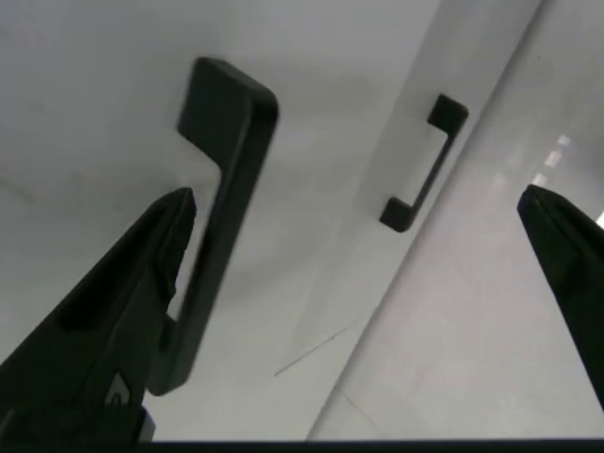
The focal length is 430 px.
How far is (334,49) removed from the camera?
0.156m

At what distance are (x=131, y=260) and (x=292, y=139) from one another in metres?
0.088

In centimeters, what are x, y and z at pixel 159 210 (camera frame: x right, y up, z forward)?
(-3.6, 0.4, 11.2)

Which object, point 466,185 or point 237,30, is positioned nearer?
point 237,30

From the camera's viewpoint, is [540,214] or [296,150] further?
[296,150]

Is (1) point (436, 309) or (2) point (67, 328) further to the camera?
(1) point (436, 309)

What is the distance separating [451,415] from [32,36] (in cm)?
56.1

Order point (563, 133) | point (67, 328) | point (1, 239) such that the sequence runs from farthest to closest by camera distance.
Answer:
point (563, 133) → point (1, 239) → point (67, 328)

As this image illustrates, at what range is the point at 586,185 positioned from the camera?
0.393 meters

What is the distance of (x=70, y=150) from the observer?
10.3 centimetres

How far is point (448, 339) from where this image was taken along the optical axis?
1.650ft

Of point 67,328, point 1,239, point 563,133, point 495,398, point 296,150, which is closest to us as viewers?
point 67,328

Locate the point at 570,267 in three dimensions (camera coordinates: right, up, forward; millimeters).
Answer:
(64, -10, 98)

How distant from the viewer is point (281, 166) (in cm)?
17.1

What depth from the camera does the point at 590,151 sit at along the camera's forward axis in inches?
15.24

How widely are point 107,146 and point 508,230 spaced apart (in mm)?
427

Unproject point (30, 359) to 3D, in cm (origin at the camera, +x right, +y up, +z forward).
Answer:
(-4.4, -2.2, 7.3)

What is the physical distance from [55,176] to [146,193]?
0.084 feet

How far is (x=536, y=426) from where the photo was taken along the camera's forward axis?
454mm

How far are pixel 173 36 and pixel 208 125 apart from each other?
2.2 cm

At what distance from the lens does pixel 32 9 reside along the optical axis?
83mm

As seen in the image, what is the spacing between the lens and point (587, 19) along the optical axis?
1.218 ft

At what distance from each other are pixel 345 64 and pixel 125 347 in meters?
0.129
